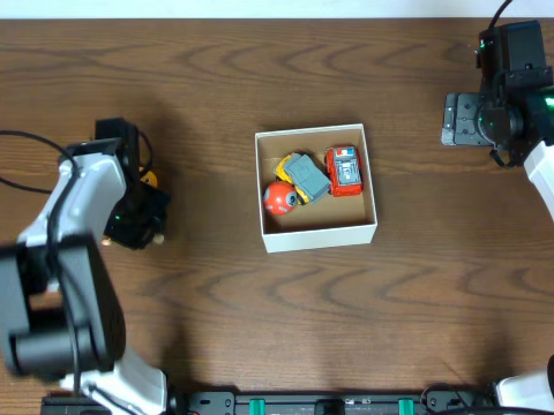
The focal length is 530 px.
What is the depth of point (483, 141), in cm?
67.3
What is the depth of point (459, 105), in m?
0.671
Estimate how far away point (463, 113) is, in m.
0.672
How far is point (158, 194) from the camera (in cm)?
82.4
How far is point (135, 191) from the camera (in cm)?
71.8
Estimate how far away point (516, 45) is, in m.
0.537
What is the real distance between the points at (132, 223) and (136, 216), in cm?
1.9
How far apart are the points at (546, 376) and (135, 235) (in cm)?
57.8
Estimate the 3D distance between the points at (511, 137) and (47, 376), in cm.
49.5
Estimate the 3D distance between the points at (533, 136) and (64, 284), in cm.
44.0
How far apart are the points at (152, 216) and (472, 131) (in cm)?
47.6
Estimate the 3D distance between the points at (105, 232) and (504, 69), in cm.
59.4
